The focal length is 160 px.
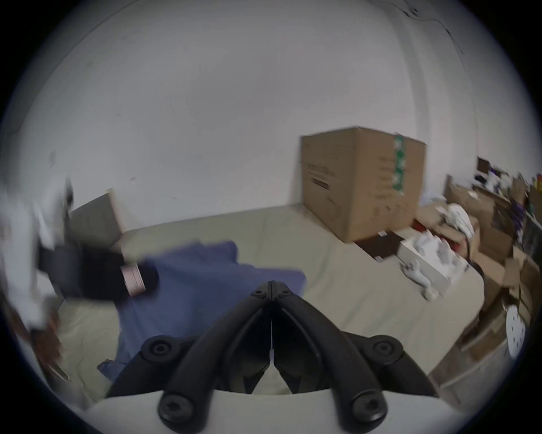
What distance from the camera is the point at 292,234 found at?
76.8 centimetres

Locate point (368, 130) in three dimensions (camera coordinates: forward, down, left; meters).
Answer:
(0.468, -0.324, -0.363)

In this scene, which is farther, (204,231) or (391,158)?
(204,231)

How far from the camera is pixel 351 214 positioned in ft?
1.979

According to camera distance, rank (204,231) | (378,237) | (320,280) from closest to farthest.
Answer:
(320,280), (378,237), (204,231)

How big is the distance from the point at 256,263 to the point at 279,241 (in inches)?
6.87

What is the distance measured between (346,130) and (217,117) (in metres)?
0.789

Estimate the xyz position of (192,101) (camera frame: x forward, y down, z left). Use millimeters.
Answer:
(790, -760, 512)

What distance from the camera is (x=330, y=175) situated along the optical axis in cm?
72.3

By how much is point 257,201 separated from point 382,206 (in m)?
0.805

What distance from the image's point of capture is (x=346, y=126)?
1.010 metres

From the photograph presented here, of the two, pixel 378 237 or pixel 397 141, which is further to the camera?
pixel 378 237

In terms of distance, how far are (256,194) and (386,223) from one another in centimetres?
83.7

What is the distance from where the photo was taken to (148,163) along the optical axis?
876 mm

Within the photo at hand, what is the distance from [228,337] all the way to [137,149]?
1320 mm

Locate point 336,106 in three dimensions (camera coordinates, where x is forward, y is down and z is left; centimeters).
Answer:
(94.7, -82.1, -49.0)

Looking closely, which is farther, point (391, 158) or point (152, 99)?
point (152, 99)

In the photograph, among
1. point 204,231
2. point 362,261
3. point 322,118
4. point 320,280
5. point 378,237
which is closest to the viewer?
point 320,280

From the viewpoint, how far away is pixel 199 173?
3.242 ft

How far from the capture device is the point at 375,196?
58.4 centimetres

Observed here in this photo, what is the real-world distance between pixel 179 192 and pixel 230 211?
1.288ft

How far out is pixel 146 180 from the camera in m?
0.915

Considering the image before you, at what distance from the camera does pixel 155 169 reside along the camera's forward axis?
35.64 inches
